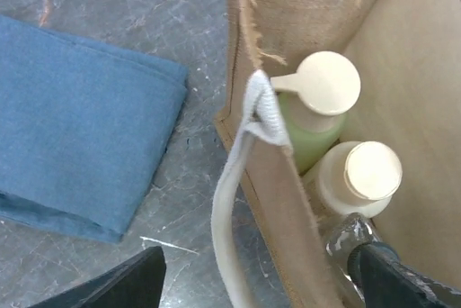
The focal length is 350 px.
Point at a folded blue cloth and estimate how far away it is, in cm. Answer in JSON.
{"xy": [63, 126], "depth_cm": 37.5}
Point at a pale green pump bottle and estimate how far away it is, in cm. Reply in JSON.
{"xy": [313, 126], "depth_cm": 27.0}
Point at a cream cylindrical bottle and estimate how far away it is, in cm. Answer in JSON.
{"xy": [361, 176], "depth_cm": 26.8}
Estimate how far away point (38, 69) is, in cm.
38.0
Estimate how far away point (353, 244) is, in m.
0.252
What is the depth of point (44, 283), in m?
0.378
